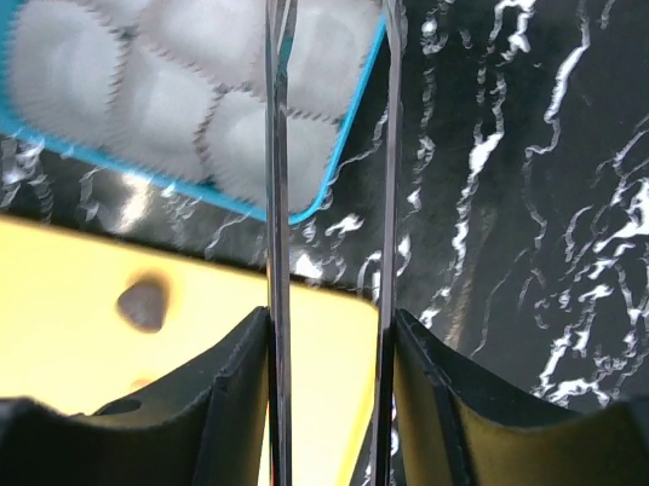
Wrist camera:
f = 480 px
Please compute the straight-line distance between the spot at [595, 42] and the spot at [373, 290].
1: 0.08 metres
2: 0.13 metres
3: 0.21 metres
3: 0.21 metres
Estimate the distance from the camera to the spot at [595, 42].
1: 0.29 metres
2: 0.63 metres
1: 0.29 metres
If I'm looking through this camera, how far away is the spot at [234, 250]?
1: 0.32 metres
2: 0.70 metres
1: 0.32 metres
